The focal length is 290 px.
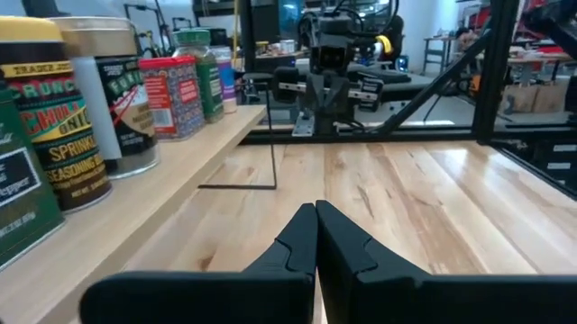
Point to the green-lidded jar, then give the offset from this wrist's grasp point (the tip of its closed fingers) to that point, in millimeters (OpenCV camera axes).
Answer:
(200, 73), offset (-120, -130, 245)

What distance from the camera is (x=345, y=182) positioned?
1.778 ft

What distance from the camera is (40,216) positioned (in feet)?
0.511

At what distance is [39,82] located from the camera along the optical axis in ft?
0.516

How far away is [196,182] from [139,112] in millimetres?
69

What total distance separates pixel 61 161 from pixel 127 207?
0.149 ft

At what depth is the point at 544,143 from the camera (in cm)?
68.7

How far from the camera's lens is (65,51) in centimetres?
17.3

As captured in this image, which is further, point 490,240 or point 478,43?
point 478,43

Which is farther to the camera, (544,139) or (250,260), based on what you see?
(544,139)

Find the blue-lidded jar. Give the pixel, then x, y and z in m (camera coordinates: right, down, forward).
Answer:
(226,80), at (-0.092, -0.122, 0.421)

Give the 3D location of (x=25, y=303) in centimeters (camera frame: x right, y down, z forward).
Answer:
(-11.0, 5.8, 12.0)

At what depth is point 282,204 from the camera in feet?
1.567

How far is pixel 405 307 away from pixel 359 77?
509 millimetres

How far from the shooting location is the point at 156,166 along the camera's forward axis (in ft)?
0.813

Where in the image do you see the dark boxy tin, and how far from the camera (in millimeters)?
(13, 202), 143 millimeters

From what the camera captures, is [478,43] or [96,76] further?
[478,43]

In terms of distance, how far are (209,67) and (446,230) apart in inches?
14.75

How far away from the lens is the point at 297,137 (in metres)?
0.771

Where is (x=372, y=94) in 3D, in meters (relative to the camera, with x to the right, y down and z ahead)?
(0.143, -0.122, 0.508)
